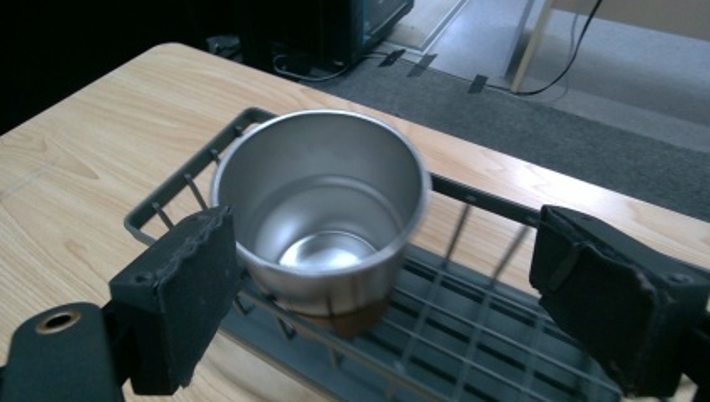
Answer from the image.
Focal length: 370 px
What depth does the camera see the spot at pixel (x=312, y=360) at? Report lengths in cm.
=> 20.3
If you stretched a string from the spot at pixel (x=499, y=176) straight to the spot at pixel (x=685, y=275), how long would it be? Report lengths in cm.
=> 25.6
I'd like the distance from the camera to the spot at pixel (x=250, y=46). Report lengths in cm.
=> 143.9
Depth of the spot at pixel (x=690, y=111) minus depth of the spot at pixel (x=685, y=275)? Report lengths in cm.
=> 131.4
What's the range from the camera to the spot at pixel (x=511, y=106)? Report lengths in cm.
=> 140.3
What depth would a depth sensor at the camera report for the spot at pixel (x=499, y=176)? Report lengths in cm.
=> 30.6
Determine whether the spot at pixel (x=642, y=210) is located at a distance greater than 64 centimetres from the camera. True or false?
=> False.
